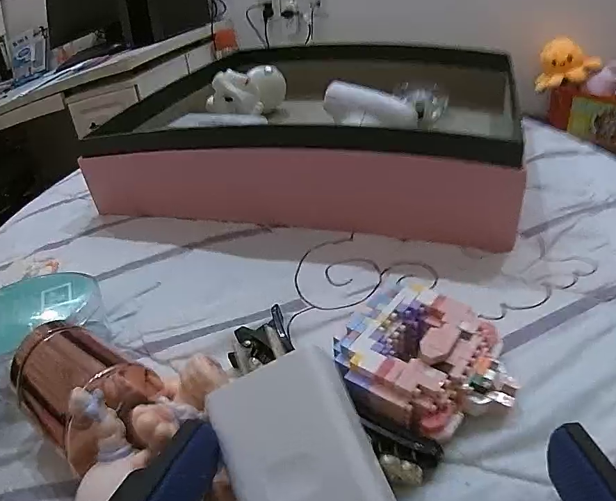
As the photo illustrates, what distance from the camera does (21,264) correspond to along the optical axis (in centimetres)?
24.8

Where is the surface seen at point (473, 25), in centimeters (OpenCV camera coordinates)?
(46.7, -70.8, 111.4)

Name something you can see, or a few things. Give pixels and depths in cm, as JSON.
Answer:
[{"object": "pink figurine", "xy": [125, 446], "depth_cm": 10.1}, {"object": "teal round tin", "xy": [35, 307], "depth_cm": 16.0}, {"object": "white rectangular box", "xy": [302, 446], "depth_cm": 9.6}, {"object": "pink brick model", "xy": [431, 362], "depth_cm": 12.1}, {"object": "black clip", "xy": [261, 345], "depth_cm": 15.7}, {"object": "rose-gold cylinder", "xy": [69, 376], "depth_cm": 11.4}]

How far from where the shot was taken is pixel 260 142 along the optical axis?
0.208m

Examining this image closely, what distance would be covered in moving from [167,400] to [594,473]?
0.117 metres

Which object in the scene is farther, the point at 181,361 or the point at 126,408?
the point at 181,361

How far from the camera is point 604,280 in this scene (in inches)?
6.42

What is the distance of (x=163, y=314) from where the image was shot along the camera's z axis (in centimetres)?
18.9

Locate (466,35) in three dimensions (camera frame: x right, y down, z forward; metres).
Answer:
(0.451, -0.683, 1.143)

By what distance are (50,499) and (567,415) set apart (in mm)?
188

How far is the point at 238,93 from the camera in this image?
335mm

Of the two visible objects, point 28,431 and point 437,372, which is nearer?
point 437,372

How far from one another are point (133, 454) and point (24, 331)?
8.8cm

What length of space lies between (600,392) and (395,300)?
0.271 feet

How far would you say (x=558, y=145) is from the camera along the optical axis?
11.01 inches

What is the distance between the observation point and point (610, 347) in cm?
13.3

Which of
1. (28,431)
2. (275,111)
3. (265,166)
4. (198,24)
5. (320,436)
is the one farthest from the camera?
(198,24)

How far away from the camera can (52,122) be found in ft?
6.535
